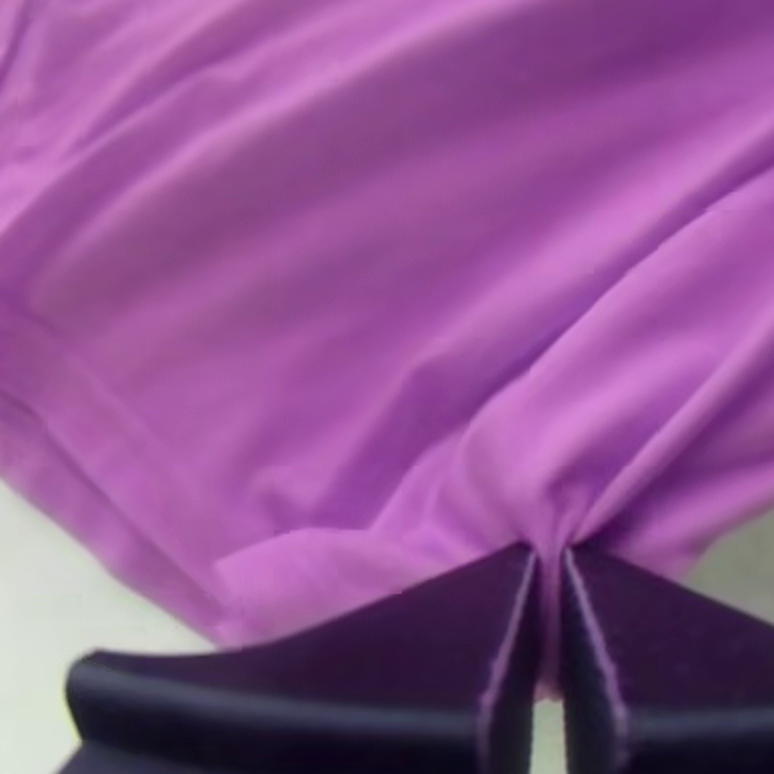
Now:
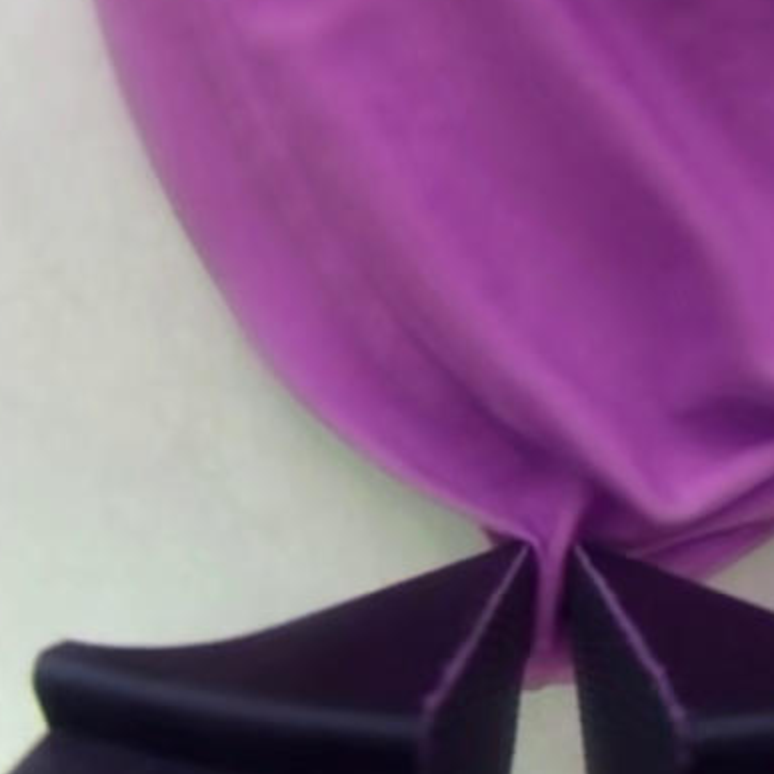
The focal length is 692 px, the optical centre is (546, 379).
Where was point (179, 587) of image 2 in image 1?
out of view
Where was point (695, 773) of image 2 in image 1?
on the gripper
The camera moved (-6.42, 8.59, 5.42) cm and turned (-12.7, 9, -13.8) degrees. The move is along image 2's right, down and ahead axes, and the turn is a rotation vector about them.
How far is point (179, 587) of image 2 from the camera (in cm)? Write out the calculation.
Match in image 1: out of view, so can't triangulate
Estimated depth ≈ 11.1 cm
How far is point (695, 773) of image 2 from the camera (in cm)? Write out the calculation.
Match in image 1: it moves with the camera, so can't triangulate
Estimated depth ≈ 3.8 cm
